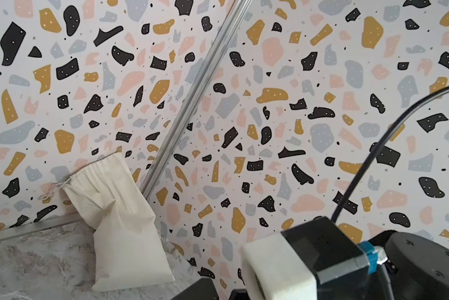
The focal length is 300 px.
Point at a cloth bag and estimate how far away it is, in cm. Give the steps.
Pixel: (102, 191)
Endpoints: (95, 161), (134, 287)
Apparent size = √((134 - 95)² + (287 - 161)²) = 132 px
True size ≈ 26.9 cm
Distance from the camera = focal length × true size / apparent size = 300 × 26.9 / 132 = 61.1 cm
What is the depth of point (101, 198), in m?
0.664
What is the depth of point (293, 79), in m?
0.703
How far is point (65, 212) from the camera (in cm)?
71.6
